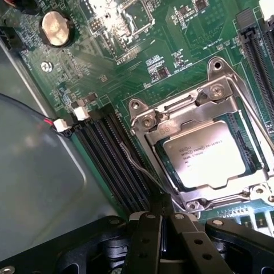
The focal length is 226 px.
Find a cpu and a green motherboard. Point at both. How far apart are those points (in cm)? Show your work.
Cpu: at (212, 157), depth ≈ 14.2 cm
Green motherboard: at (148, 63), depth ≈ 13.9 cm
Gap across the image ≈ 7.1 cm
Depth gap = 14.2 - 13.9 = 0.3 cm
Straight-line distance = √(gap across the image² + depth gap²) = √(7.1² + 0.3²) = 7.1 cm
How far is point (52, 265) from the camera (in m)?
0.074
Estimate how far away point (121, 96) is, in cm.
15.3
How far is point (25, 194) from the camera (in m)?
0.134
